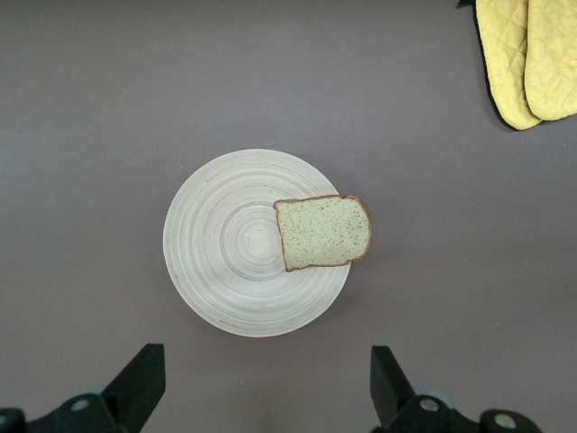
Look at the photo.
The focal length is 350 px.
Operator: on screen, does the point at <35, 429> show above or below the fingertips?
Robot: below
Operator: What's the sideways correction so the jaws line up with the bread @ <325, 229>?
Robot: 6.2 centimetres right
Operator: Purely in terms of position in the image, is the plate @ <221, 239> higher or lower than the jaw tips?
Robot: higher
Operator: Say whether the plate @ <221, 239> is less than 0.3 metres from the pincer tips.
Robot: no
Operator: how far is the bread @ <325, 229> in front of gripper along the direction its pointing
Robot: 37.0 centimetres
